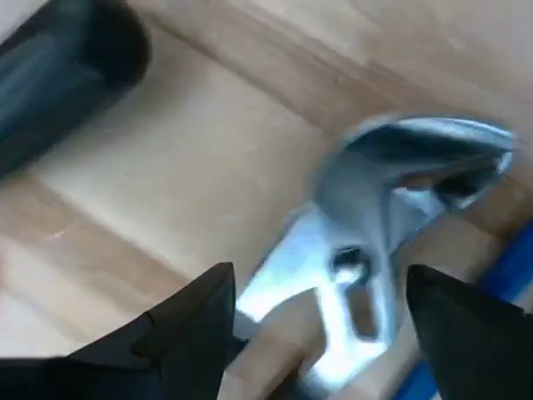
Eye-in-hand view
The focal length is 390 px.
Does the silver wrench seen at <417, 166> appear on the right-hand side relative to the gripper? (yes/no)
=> Yes.
